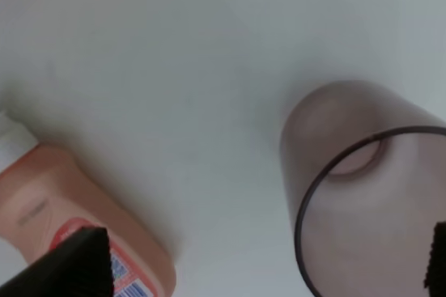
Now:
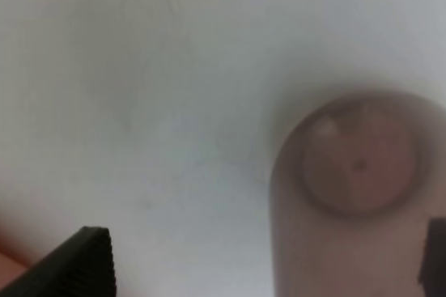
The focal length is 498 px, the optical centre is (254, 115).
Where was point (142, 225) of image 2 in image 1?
[185, 161]
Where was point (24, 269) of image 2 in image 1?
[98, 186]
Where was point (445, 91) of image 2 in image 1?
[396, 82]
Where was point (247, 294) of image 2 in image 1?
[252, 221]
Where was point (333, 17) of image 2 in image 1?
[328, 27]
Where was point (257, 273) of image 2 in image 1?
[261, 205]
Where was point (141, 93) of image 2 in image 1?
[199, 65]
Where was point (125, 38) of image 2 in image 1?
[194, 28]
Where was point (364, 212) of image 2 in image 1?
[338, 165]
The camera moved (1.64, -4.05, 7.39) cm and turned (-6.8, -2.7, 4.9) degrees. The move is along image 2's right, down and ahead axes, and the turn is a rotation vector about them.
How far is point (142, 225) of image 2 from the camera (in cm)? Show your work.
Match in image 1: (185, 161)
Lens distortion: small
With the camera's turn undone = (185, 161) rotated by (6.8, 2.7, -4.9) degrees = (211, 106)
Shift in y = 106 - 225 = -119 px
Pixels from centre = 106 - 115 = -9 px
Depth = (focal length * move down - pixels from centre * move ahead) / shift = (498 * (-4.05) - (-9) * 7.39) / (-119) = (-2016.9 - (-66.51)) / (-119) = -1950.39 / (-119) = 16.4 cm
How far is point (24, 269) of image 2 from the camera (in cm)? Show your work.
Match in image 1: (98, 186)
Lens distortion: small
With the camera's turn undone = (98, 186) rotated by (6.8, 2.7, -4.9) degrees = (129, 138)
Shift in y = 138 - 269 = -131 px
Pixels from centre = 138 - 115 = 23 px
Depth = (focal length * move down - pixels from centre * move ahead) / shift = (498 * (-4.05) - 23 * 7.39) / (-131) = (-2016.9 - 169.97) / (-131) = -2186.87 / (-131) = 16.7 cm
